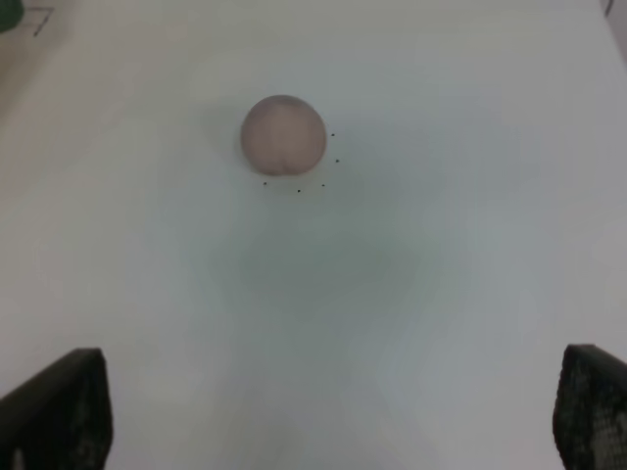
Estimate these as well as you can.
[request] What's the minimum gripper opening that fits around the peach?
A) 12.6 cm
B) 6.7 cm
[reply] B)
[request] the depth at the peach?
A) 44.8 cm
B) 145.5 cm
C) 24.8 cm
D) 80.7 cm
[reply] A)
